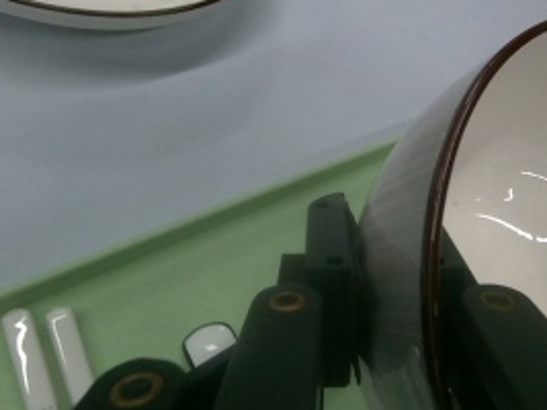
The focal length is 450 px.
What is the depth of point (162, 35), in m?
0.201
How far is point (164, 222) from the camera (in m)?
0.169
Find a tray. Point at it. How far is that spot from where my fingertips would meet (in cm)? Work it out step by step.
Where the fingertips would meet: at (361, 232), depth ≈ 11.4 cm
Tray: at (181, 279), depth ≈ 15.9 cm
Forward = object depth - fingertip depth = 15.9 - 11.4 = 4.5 cm
Right of the fingertips ≈ -6.1 cm
Down from the fingertips ≈ 2.0 cm
Distance = √(forward² + right² + down²) = √(4.5² + (-6.1)² + 2.0²) = 7.8 cm
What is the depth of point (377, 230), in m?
0.085
